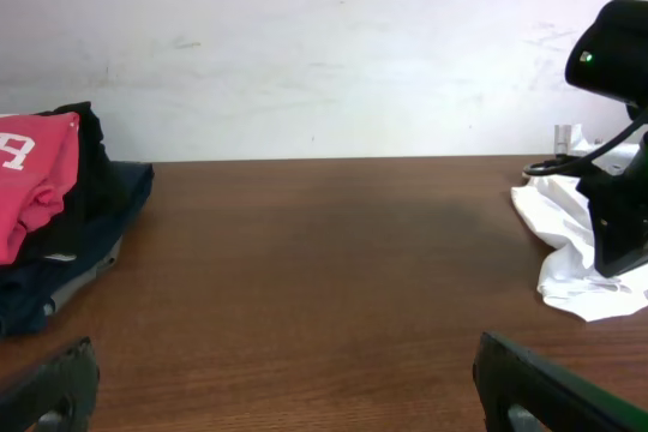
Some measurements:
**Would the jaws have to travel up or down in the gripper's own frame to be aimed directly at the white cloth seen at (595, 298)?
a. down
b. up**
a

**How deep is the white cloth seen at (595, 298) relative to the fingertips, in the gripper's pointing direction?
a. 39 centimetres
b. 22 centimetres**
b

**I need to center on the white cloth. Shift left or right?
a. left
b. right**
b

